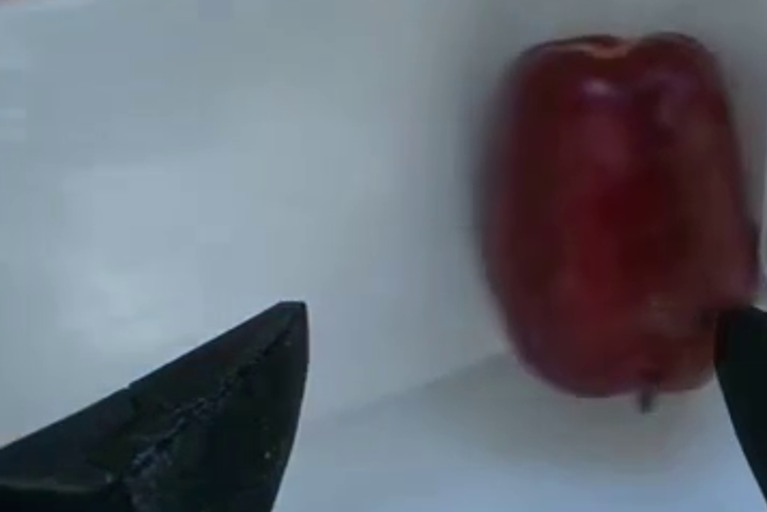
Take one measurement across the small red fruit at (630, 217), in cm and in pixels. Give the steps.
Physical span ≈ 6.4 cm
Opposite edges: (482, 242), (745, 198)
Span in the image = √((745 − 482)² + (242 − 198)²) = 267 px
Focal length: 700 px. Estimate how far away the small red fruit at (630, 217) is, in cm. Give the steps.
Depth = focal length × physical span ÷ span in the image = 700 × 6.4 ÷ 267 = 16.8 cm
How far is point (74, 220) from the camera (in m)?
0.160
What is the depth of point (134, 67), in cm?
15.3
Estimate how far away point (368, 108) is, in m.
0.177
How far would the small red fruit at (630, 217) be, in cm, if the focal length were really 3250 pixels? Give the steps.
Depth = focal length × physical span ÷ span in the image = 3250 × 6.4 ÷ 267 = 77.9 cm
